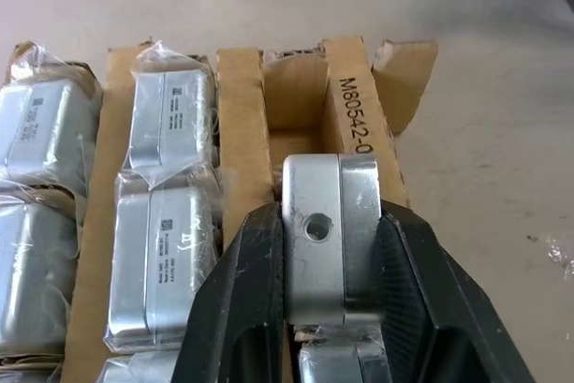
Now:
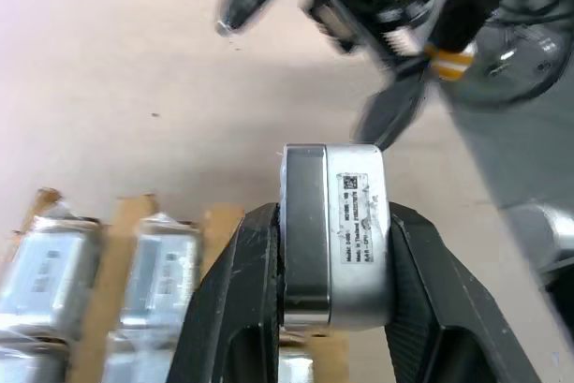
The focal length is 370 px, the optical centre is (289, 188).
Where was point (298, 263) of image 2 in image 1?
moved
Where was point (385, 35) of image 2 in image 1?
out of view
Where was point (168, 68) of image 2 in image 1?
out of view
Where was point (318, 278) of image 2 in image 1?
moved
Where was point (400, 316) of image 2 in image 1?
on the gripper
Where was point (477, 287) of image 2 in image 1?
on the gripper
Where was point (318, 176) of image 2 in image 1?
moved
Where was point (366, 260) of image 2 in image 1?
moved
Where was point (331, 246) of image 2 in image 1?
moved
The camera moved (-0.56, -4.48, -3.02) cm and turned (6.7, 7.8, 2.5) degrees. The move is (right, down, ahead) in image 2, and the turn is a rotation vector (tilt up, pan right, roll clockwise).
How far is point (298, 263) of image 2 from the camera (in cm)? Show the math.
Same point in image 1: it moved, so can't triangulate
Depth ≈ 7.4 cm
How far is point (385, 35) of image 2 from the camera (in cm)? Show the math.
Same point in image 1: out of view, so can't triangulate
Depth ≈ 17.4 cm
